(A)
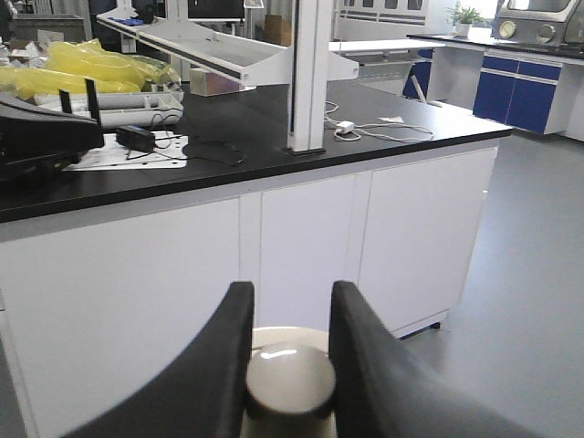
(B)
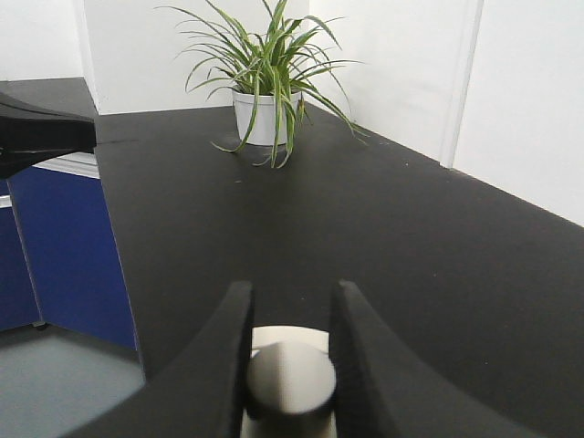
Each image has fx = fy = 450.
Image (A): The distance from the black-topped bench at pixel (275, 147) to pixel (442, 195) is 1.9 feet.
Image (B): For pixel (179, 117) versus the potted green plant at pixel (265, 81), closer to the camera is the potted green plant at pixel (265, 81).
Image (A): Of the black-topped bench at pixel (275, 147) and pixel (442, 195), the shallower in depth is the black-topped bench at pixel (275, 147).
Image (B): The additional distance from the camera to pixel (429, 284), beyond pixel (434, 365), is 0.4 feet.
